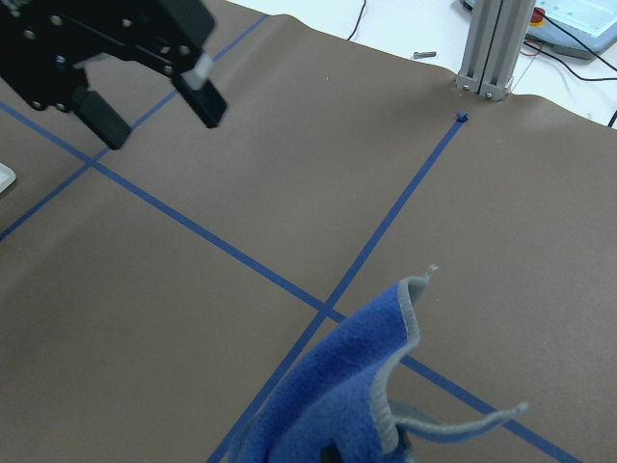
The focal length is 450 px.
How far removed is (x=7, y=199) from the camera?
60.0 centimetres

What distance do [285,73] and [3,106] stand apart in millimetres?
461

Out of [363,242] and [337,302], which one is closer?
[337,302]

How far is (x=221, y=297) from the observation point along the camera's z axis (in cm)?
48.5

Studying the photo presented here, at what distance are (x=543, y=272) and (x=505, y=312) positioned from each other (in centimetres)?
6.3

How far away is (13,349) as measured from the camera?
0.475 meters

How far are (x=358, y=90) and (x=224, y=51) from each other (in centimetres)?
24.7

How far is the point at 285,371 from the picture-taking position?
43.3 cm

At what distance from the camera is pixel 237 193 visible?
1.852 ft

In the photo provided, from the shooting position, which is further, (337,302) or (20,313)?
(20,313)

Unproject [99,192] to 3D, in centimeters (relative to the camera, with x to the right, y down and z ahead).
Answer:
(-27.7, -5.0, 58.9)

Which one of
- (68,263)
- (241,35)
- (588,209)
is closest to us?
(588,209)

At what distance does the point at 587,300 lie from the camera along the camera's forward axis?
0.441m

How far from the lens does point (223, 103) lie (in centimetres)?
33.9

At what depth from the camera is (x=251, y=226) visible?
53.4 cm

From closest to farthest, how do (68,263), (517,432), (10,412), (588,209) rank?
(517,432)
(10,412)
(588,209)
(68,263)

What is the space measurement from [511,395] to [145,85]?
65.9 cm

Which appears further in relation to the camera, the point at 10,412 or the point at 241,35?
the point at 241,35

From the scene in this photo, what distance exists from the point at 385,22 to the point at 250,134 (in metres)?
0.444

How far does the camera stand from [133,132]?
2.124 feet

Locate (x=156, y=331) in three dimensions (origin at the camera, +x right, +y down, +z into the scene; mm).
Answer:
(-161, 107, 470)

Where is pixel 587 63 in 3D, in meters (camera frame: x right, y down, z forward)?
(0.459, -0.276, 0.733)

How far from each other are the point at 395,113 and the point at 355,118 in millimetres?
56
